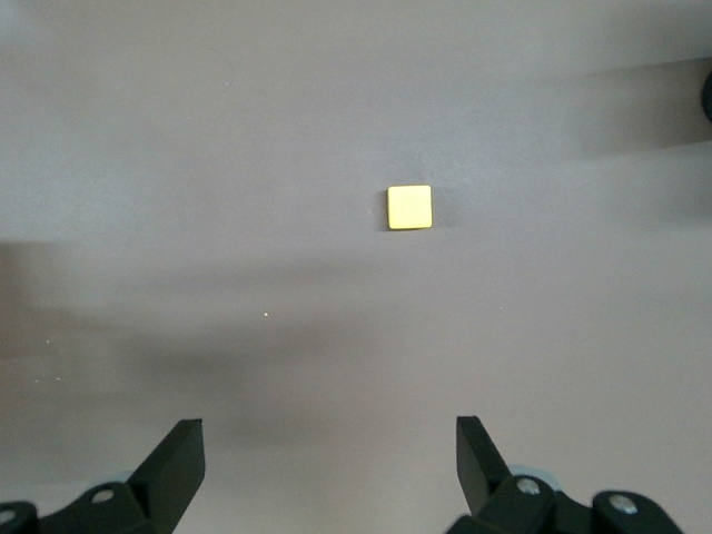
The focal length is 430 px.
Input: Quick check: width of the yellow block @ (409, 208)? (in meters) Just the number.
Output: 0.053
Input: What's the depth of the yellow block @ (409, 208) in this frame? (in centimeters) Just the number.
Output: 50.3
